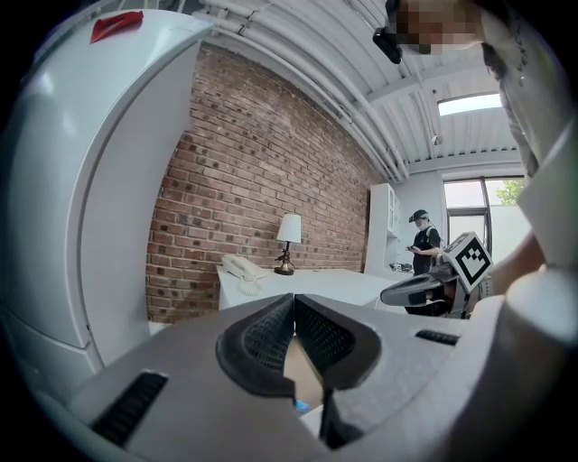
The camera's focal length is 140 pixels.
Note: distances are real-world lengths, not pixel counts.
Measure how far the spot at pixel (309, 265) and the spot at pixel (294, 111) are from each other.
139.1 cm
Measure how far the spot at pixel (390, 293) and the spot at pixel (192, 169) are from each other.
93.2 cm
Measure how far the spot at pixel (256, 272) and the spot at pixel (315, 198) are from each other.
82.1 cm
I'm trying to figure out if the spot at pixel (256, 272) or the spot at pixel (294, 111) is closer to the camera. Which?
The spot at pixel (256, 272)
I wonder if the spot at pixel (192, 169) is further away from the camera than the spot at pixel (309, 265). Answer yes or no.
No
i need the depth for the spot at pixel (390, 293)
18.3 cm
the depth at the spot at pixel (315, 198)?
115.3 cm
